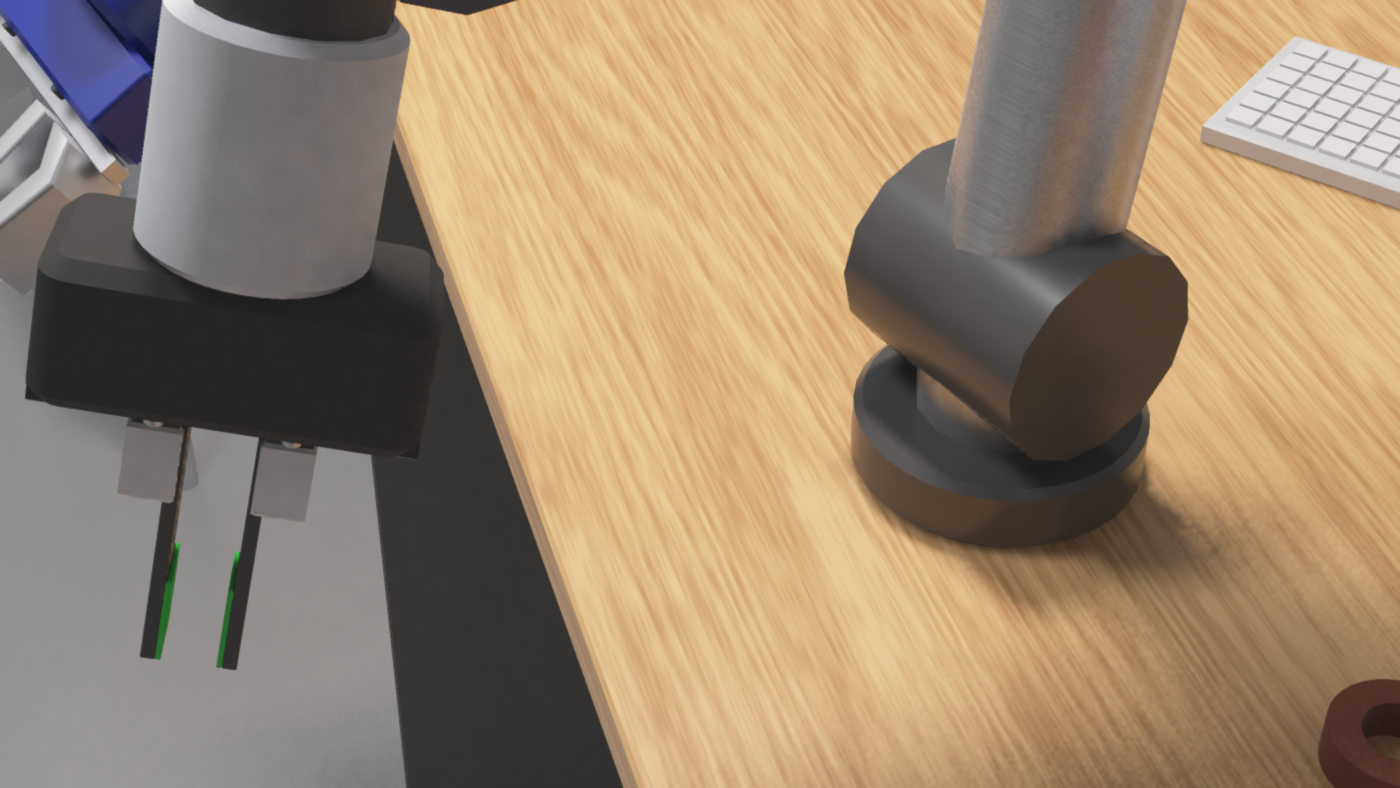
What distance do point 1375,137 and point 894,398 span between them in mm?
397

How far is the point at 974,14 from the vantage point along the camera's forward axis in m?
1.41

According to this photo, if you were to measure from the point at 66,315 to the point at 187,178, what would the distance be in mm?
45

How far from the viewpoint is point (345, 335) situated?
53.7 cm

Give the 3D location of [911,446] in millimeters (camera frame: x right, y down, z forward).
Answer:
(97, 24, 1013)

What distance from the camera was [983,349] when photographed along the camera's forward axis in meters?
0.95

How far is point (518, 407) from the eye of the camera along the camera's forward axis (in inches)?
42.89

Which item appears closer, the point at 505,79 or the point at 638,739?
the point at 638,739

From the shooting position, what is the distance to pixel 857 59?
4.473ft

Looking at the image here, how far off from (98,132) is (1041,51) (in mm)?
416

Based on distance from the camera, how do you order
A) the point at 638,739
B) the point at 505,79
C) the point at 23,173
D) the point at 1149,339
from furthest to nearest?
1. the point at 505,79
2. the point at 1149,339
3. the point at 638,739
4. the point at 23,173

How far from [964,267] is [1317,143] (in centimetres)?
39.1

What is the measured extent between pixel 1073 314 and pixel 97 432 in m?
1.74

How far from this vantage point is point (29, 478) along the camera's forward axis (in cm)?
240.1

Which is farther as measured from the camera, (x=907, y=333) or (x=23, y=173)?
(x=907, y=333)

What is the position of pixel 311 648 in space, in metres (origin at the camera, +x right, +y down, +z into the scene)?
(-0.385, 0.252, 2.200)

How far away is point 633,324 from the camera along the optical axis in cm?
114.4

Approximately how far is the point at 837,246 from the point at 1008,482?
0.816ft

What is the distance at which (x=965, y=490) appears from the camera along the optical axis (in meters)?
0.99

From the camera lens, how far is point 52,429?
8.094 feet

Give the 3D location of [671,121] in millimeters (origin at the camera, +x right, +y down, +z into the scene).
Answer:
(-17, -160, 1303)

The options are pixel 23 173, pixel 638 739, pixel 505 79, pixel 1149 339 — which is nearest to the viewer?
pixel 23 173

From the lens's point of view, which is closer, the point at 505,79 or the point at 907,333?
the point at 907,333
